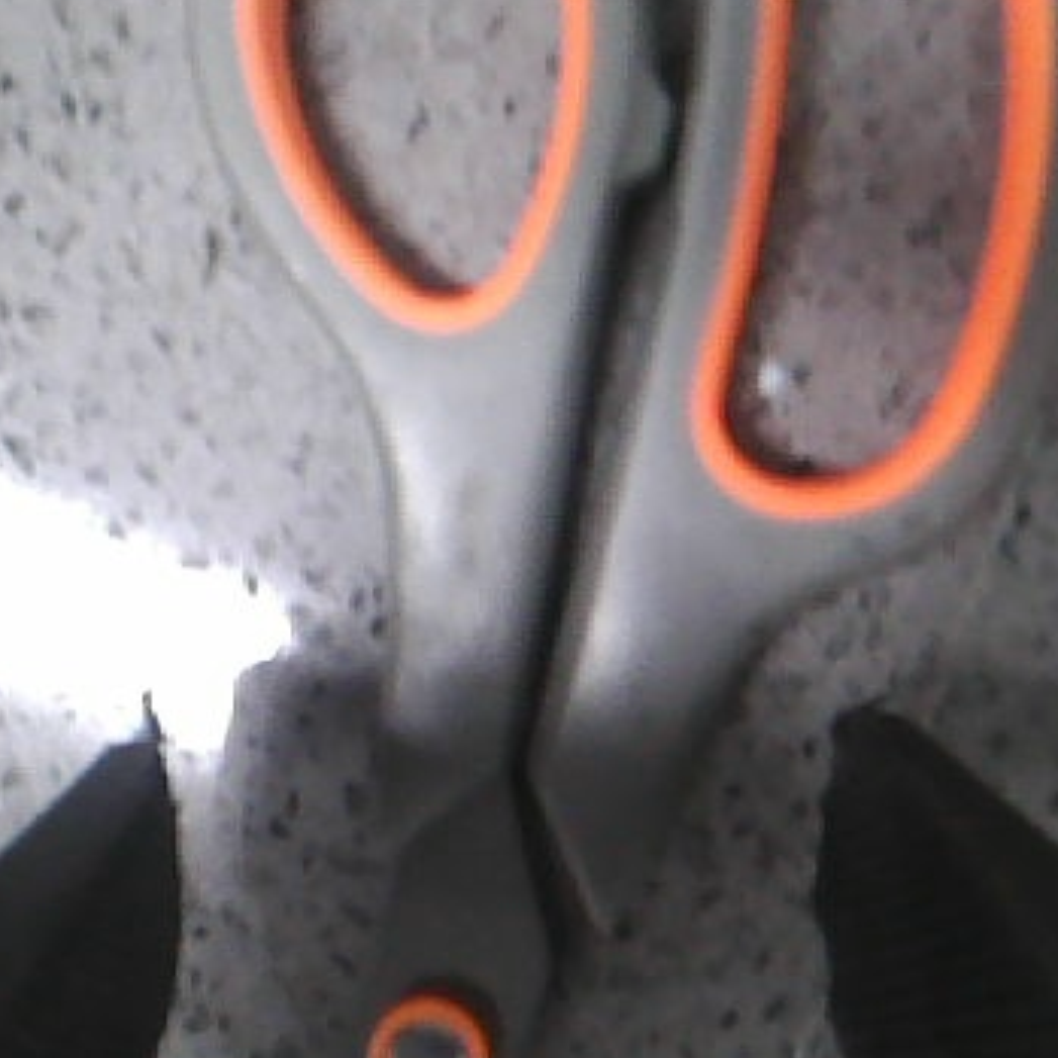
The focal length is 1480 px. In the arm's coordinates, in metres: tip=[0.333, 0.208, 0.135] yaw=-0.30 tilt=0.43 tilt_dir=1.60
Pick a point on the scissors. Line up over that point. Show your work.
Scissors: at (574, 647)
Where the gripper would land: (535, 807)
Offset right in the picture ≈ 0.004 m
Offset up in the picture ≈ 0.014 m
Picture right, in the arm's axes = (cos(yaw), sin(yaw)) = (cos(-0.30), sin(-0.30)) = (0.955, -0.296)
Picture up, in the arm's axes = (-sin(yaw), cos(yaw)) = (0.296, 0.955)
Move = offset right · picture right + offset up · picture up = 0.004 · (0.955, -0.296) + 0.014 · (0.296, 0.955) = (0.008, 0.012) m
Goal = tip + move = (0.333, 0.208) + (0.008, 0.012) = (0.341, 0.220) m
Length of the move = √(0.008² + 0.012²) = 0.014 m
Lined up to begin with (within 0.02 m)? 0.014 < 0.02, so yes
